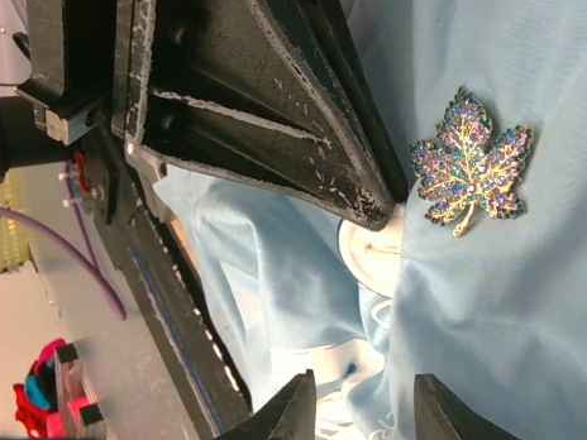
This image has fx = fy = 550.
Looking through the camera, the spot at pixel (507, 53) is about 6 in away.
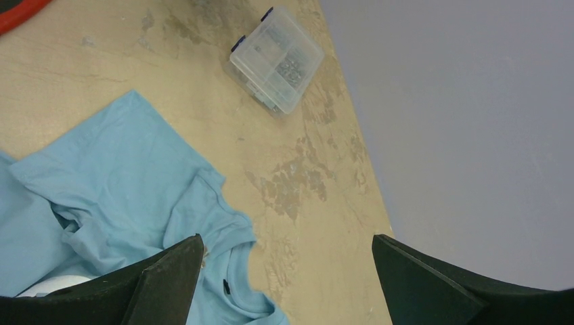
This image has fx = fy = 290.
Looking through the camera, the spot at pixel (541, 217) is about 18 in away.
